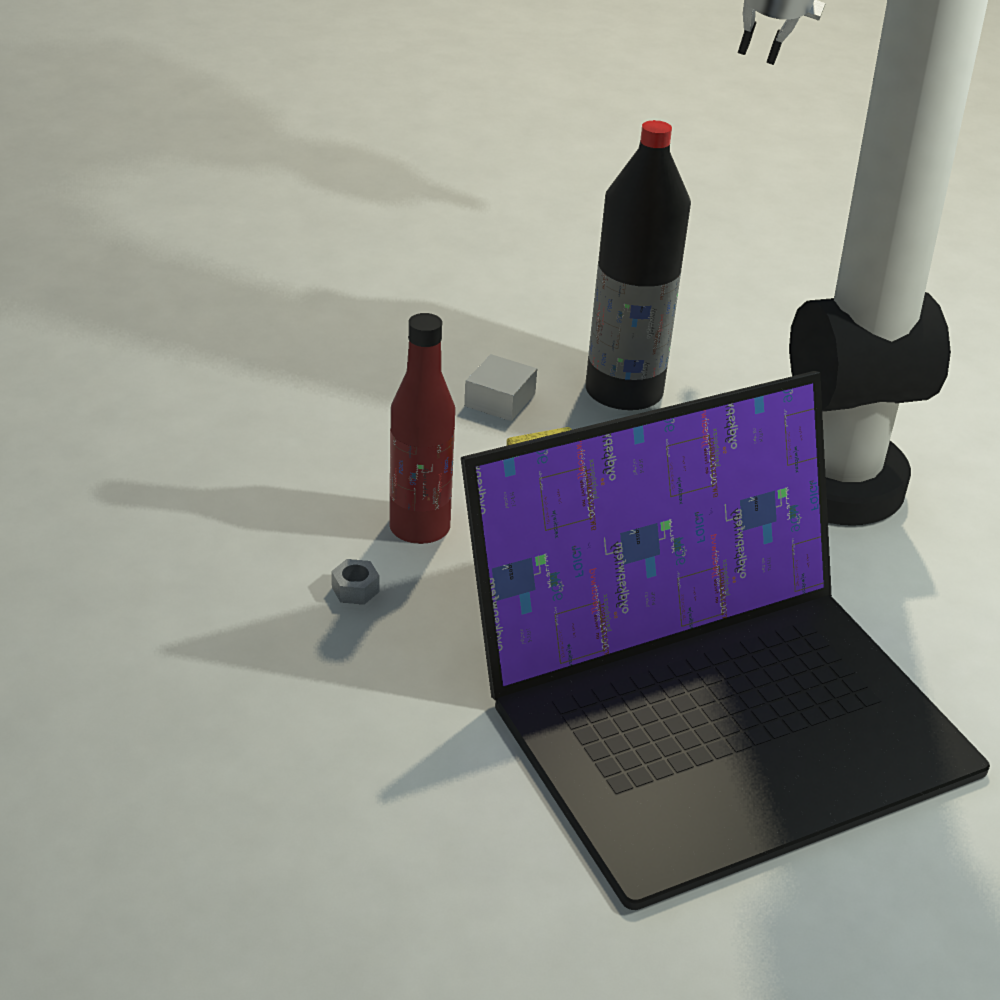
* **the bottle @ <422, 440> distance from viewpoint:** 5 ft
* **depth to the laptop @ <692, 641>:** 4 ft
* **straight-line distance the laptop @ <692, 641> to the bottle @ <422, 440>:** 1 ft
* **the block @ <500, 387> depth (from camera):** 5 ft
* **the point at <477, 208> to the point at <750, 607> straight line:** 3 ft
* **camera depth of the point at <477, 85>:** 8 ft
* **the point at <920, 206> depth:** 4 ft
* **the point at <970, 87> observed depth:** 8 ft
